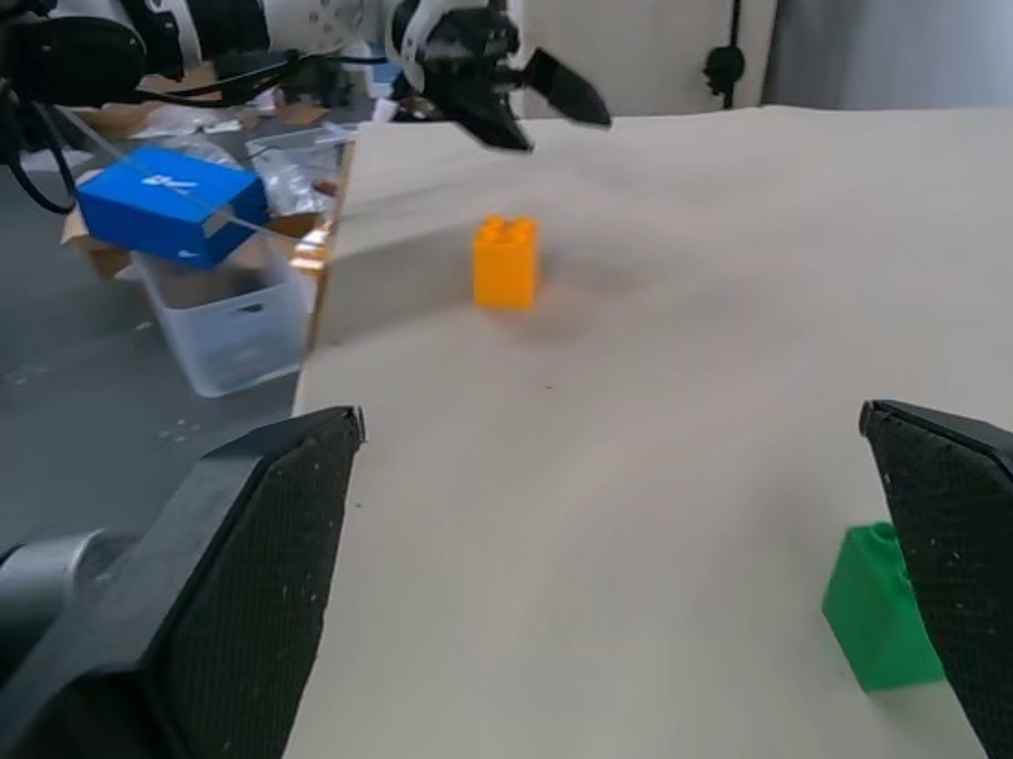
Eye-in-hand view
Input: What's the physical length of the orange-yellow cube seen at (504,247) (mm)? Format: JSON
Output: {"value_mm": 45}
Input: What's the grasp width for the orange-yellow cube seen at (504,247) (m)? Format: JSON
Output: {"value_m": 0.031}
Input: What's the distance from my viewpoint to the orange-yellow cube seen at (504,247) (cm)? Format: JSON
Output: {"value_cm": 36.7}
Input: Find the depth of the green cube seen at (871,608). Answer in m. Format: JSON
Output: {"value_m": 0.203}
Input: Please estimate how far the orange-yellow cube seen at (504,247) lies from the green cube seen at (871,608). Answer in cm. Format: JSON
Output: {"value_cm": 24.0}
